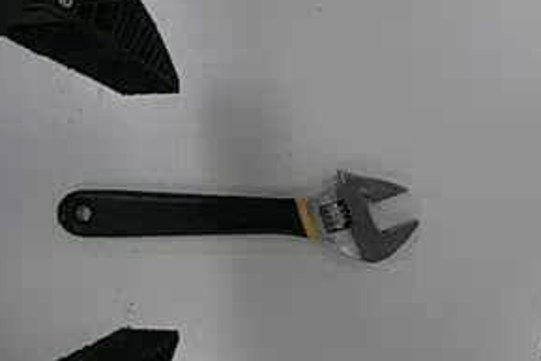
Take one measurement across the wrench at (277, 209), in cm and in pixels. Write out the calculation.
Actual span ≈ 18.6 cm
Opposite edges: (75, 191), (418, 222)
Span in the image = √((418 - 75)² + (222 - 191)²) = 344 px
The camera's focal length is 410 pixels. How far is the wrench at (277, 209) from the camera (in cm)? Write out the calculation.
Depth = focal length · actual span / span in the image = 410 · 18.6 / 344 = 22.2 cm
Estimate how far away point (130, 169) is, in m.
0.221
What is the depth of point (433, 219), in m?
0.240
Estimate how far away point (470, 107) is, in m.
0.233
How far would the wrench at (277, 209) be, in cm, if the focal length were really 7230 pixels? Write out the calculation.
Depth = focal length · actual span / span in the image = 7230 · 18.6 / 344 = 390.9 cm
